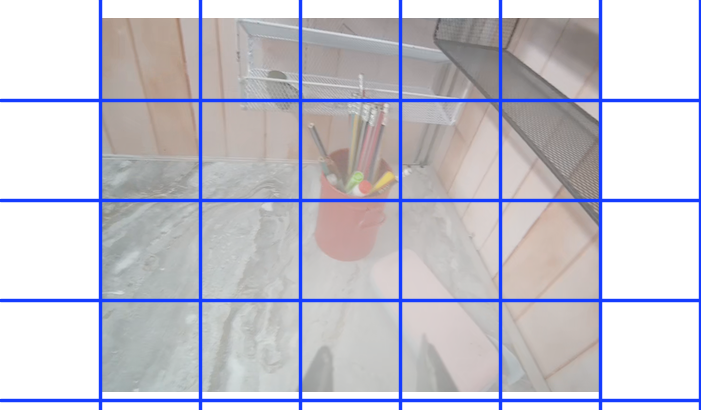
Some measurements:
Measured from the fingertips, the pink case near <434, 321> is 28.7 cm away.
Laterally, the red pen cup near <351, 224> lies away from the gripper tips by 3.8 cm left.
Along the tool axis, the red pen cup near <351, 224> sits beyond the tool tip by 27.2 cm.
